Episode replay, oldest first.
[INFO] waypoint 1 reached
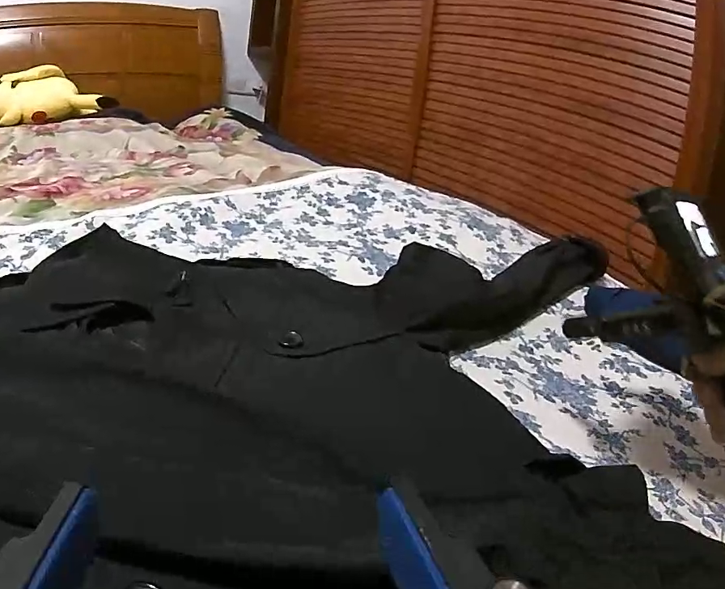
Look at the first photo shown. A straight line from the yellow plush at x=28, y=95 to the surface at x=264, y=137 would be 29 in long.
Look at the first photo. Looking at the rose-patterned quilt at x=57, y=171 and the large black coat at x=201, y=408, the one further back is the rose-patterned quilt.
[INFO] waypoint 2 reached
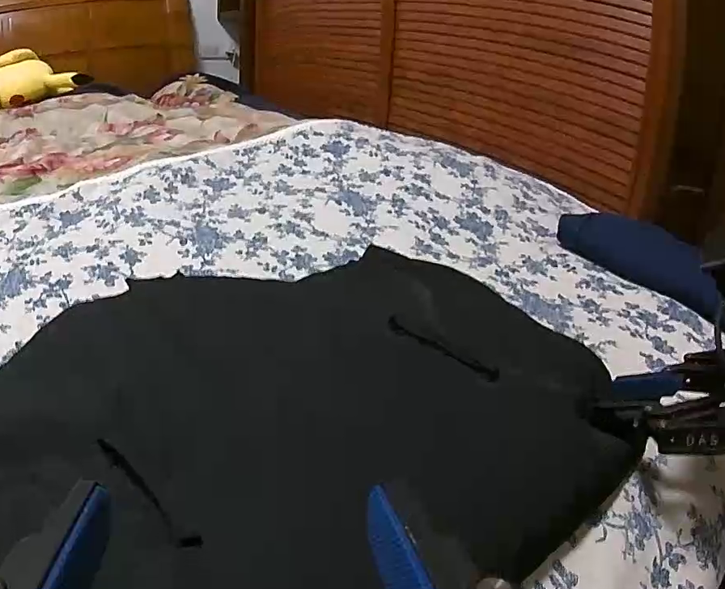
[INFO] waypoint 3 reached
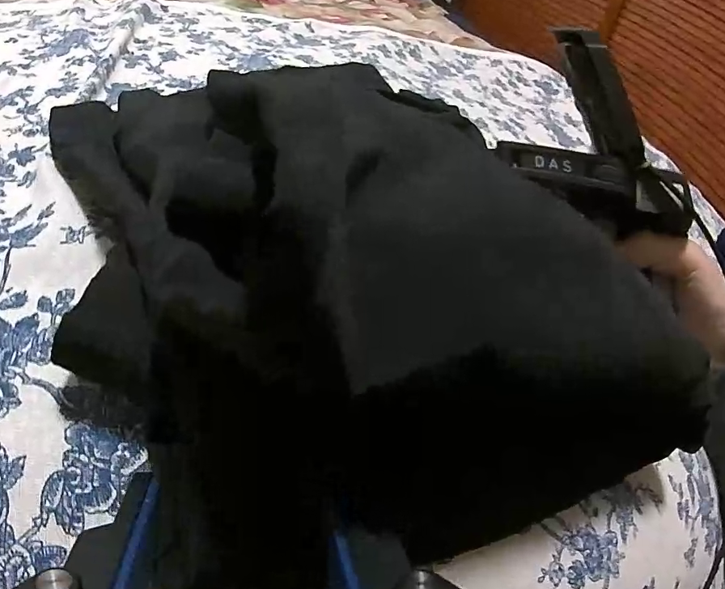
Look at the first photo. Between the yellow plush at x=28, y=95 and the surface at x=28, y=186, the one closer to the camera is the surface at x=28, y=186.
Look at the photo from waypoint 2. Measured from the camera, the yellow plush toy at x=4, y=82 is 45 in away.
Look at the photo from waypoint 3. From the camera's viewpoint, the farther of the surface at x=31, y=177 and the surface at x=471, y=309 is the surface at x=31, y=177.
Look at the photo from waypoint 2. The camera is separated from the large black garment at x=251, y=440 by 10 in.
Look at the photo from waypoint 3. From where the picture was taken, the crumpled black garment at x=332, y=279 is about 4 in away.
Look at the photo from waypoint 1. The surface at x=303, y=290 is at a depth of 19 in.
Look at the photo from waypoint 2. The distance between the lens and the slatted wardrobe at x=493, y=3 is 36 in.
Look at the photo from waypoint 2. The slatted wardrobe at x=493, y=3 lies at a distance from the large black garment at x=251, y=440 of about 40 in.
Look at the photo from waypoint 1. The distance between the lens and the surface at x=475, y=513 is 11 in.
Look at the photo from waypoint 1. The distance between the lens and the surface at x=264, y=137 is 58 in.
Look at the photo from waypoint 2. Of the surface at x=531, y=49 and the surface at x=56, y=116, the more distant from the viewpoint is the surface at x=56, y=116.
